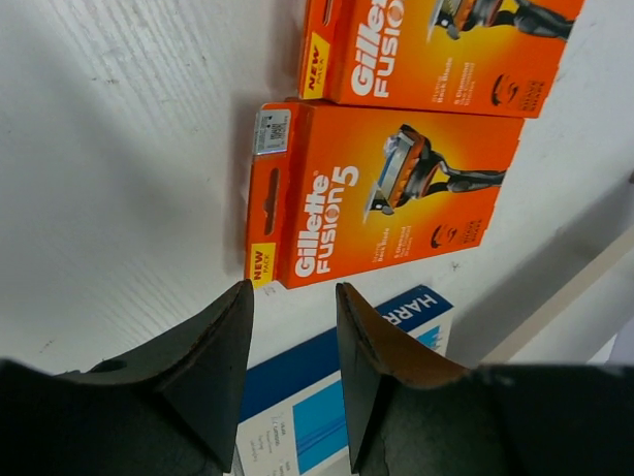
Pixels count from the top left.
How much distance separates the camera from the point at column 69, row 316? 7.3 inches.
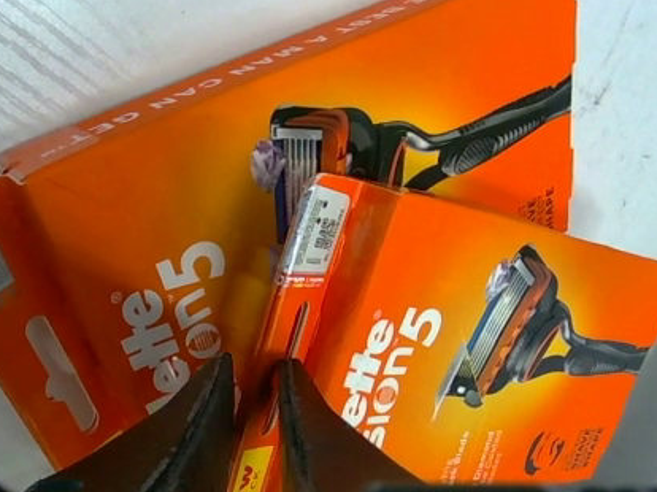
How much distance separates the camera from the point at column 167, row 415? 3.9 inches.
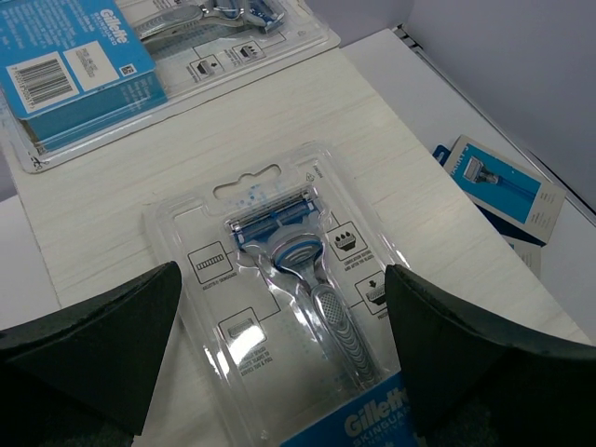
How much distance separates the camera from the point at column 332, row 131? 7.9 inches.
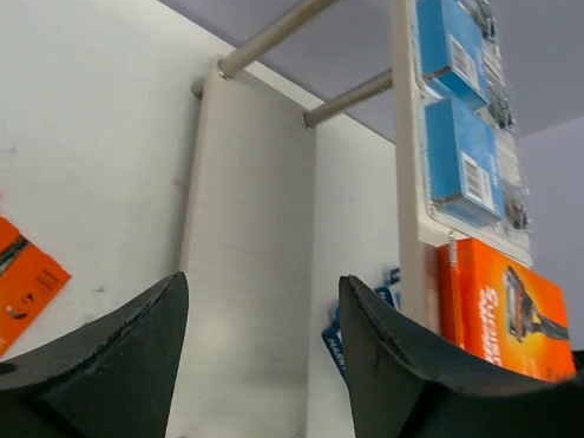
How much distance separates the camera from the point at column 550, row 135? 37.5 inches.
